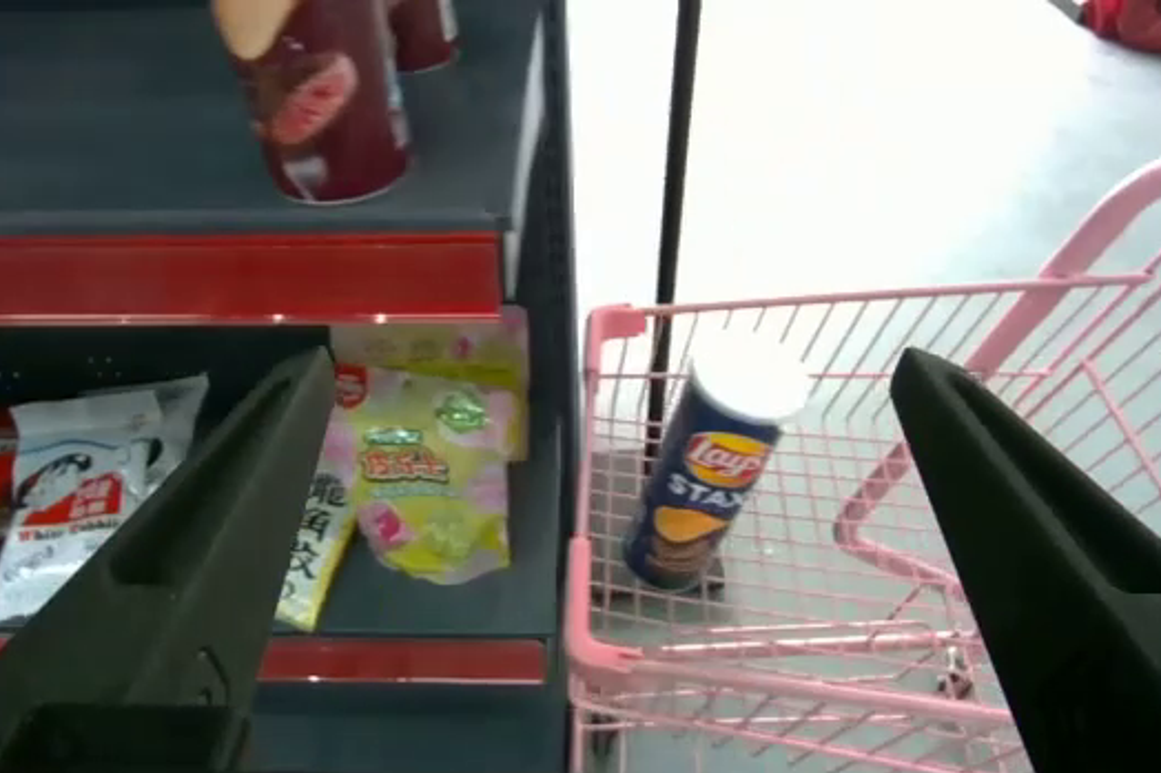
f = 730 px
How wide is the blue can @ [745, 395], for grasping purposes?

around 62 mm

